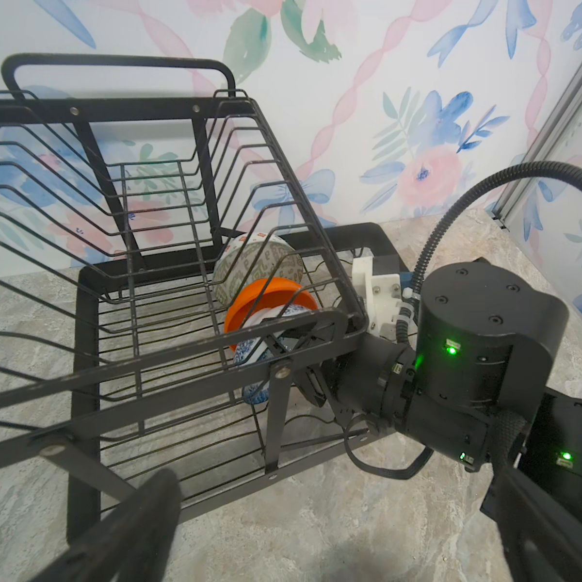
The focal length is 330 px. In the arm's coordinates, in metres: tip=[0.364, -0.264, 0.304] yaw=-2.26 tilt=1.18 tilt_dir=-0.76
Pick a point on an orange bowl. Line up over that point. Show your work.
Orange bowl: pixel (282, 287)
Where the gripper would land: (284, 564)
Gap right in the picture ≈ -0.030 m
Gap up in the picture ≈ 0.223 m
Picture right, in the arm's axes = (cos(yaw), sin(yaw)) = (cos(-2.26), sin(-2.26)) = (-0.636, -0.772)
Picture up, in the arm's axes = (-sin(yaw), cos(yaw)) = (0.772, -0.636)
Move = gap right × picture right + gap up × picture up = -0.030 × (-0.636, -0.772) + 0.223 × (0.772, -0.636) = (0.191, -0.119) m
Target = tip + move = (0.364, -0.264) + (0.191, -0.119) = (0.555, -0.383) m
Length of the move = √(0.191² + (-0.119)²) = 0.225 m
Lined up already (within 0.02 m)? 0.225 ≥ 0.02, so no
